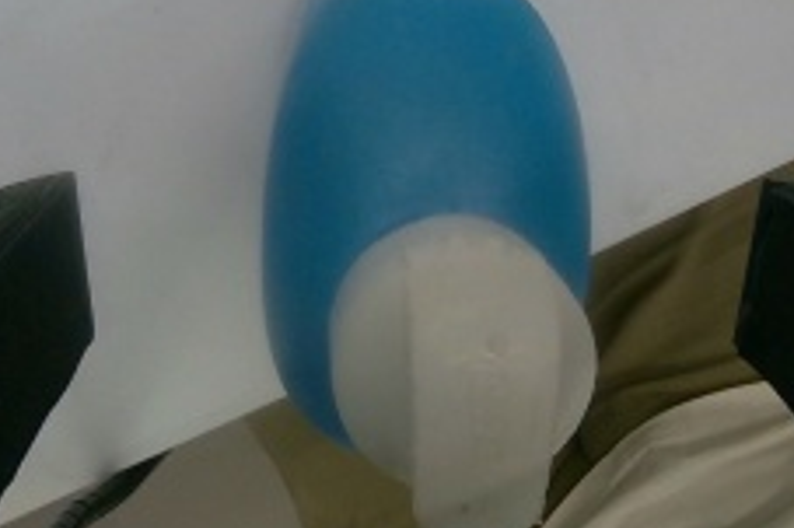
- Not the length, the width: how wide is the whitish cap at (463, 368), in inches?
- approximately 1.3 in
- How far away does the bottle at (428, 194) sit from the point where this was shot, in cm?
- approximately 10.3 cm
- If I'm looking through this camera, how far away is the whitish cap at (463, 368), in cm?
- approximately 8.4 cm
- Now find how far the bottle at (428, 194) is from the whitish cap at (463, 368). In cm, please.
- approximately 2.7 cm
